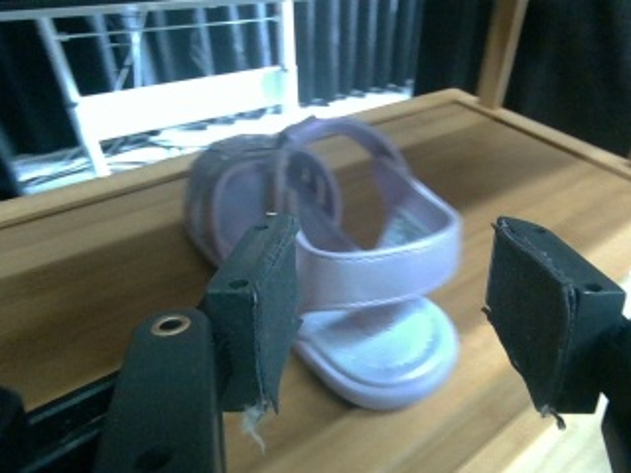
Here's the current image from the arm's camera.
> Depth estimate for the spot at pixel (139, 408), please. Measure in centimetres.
Looks like 5.7 centimetres.
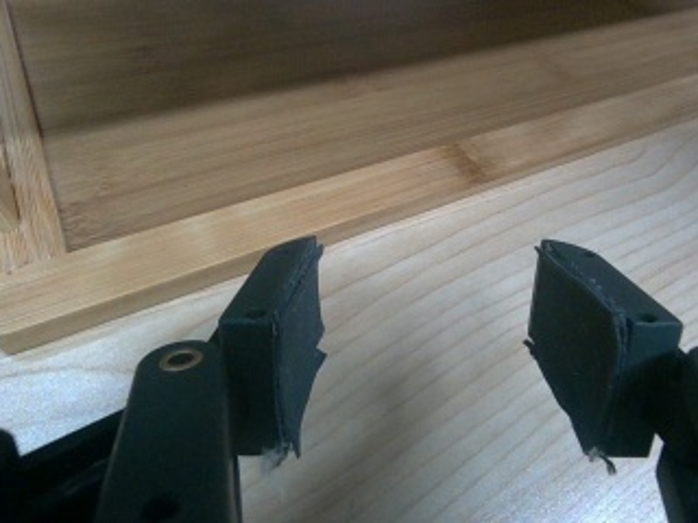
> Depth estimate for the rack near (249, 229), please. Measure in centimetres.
Looks like 14.9 centimetres.
